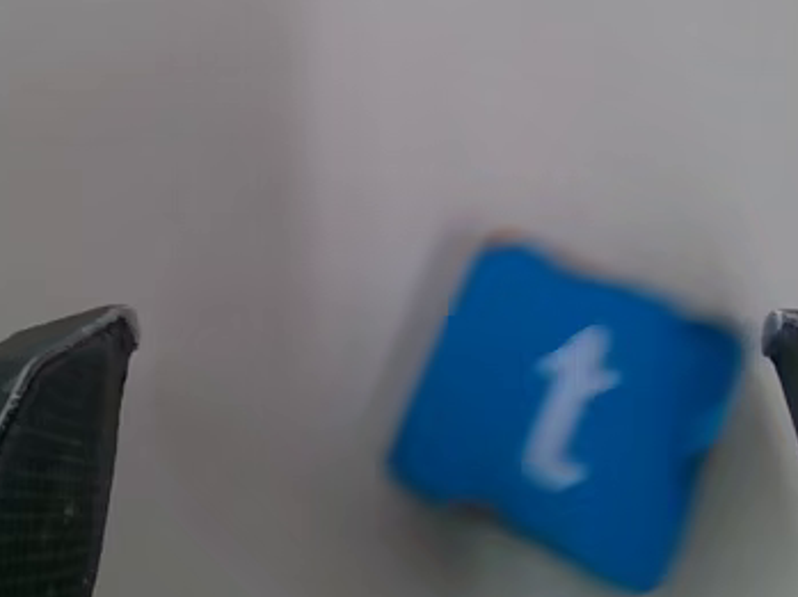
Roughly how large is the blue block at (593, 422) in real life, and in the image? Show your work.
Physical size ~ 3.4 cm
Opposite edges: (434, 354), (699, 468)
Apparent size = sqrt((699 - 434)**2 + (468 - 354)**2) = 288 px
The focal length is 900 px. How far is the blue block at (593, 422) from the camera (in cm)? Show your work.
Distance = focal length * physical size / apparent size = 900 * 3.4 / 288 = 10.6 cm
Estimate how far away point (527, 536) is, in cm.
10.6
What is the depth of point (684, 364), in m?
0.107
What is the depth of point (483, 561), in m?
0.107
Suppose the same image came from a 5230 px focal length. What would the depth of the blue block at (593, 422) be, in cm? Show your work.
Distance = focal length * physical size / apparent size = 5230 * 3.4 / 288 = 61.7 cm
